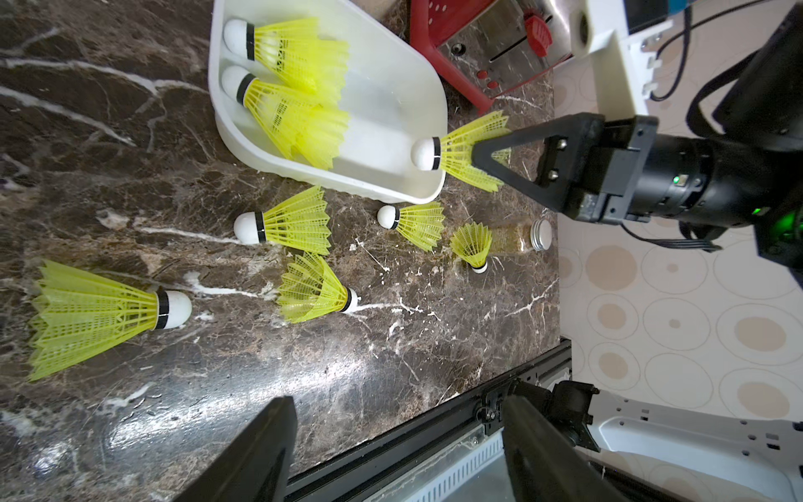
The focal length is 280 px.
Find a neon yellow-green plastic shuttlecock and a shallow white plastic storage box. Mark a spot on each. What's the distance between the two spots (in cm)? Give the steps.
Neon yellow-green plastic shuttlecock: pixel (472, 236), depth ~ 44.3 cm
Shallow white plastic storage box: pixel (394, 89), depth ~ 37.2 cm
Gap in the image plane ~ 21.6 cm
Depth gap = 44.3 - 37.2 = 7.1 cm
Straight-line distance = sqrt(gap in the image plane**2 + depth gap**2) = sqrt(21.6**2 + 7.1**2) = 22.7 cm
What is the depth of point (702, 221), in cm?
20.5
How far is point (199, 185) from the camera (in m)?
0.24
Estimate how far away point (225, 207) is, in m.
0.25
